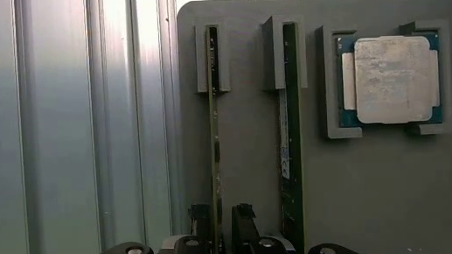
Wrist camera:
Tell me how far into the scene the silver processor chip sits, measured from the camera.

Approx. 16.9cm

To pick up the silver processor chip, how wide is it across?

Approx. 4.1cm

